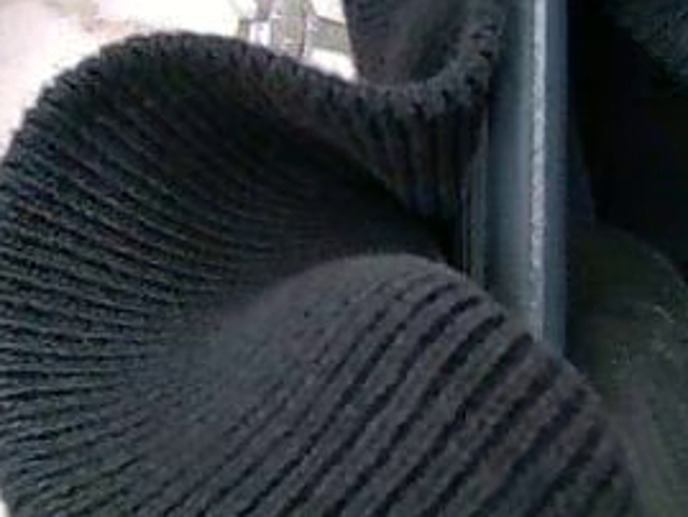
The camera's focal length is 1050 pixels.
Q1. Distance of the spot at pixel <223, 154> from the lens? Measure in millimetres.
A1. Roughly 68 millimetres

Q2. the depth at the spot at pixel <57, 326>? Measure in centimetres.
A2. Roughly 6.5 centimetres

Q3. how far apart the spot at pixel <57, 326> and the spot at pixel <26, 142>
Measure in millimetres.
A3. Roughly 11 millimetres

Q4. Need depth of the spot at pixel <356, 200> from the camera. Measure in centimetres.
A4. Roughly 7.2 centimetres

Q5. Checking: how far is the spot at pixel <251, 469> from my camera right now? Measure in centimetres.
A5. Roughly 5.7 centimetres

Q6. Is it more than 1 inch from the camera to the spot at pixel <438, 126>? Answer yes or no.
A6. Yes

